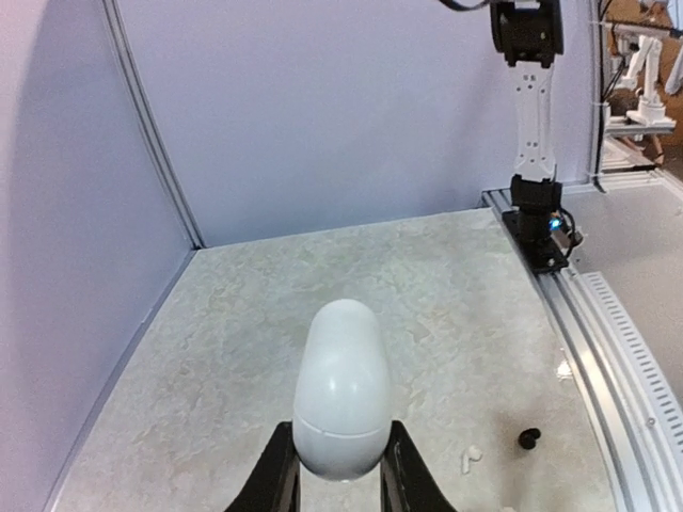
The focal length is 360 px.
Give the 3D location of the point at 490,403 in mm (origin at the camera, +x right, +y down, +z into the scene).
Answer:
(178, 179, 376)

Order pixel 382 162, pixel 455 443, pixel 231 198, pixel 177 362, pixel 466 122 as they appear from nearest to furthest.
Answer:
pixel 455 443 < pixel 177 362 < pixel 466 122 < pixel 382 162 < pixel 231 198

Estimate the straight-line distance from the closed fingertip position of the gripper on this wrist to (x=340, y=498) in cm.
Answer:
31.0

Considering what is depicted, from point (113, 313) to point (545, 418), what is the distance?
721 mm

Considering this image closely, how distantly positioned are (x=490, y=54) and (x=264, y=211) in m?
0.63

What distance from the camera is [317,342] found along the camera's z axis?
9.2 centimetres

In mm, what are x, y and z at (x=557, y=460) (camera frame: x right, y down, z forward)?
(231, 221, 291)

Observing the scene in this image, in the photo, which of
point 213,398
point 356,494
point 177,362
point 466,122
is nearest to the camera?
point 356,494

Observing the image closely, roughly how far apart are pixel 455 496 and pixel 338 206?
664 mm

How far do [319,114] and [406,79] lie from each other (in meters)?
0.20

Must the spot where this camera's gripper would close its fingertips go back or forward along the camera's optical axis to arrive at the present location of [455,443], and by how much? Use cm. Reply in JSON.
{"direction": "forward", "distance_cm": 25.6}

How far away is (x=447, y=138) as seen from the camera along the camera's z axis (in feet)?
2.40

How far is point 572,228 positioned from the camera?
1.915 ft

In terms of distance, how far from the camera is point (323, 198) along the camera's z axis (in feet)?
2.76

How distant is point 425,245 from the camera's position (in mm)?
673

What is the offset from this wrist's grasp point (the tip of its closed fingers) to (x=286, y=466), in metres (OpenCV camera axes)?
(-0.012, -0.004, -0.021)

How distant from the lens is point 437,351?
0.46 m

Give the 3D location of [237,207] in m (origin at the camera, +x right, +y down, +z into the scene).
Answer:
(-0.250, -0.108, 0.873)

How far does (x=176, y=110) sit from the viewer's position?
29.18 inches

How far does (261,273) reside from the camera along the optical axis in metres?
0.72

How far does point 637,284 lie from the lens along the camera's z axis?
0.45m

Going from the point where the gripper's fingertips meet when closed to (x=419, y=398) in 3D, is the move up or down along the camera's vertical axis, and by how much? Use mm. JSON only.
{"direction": "down", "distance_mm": 126}

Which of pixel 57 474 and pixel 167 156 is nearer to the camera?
pixel 57 474

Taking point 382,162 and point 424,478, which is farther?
point 382,162

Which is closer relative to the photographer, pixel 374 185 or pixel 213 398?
pixel 213 398

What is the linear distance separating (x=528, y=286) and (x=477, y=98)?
0.41 metres

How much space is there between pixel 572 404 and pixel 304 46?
752 mm
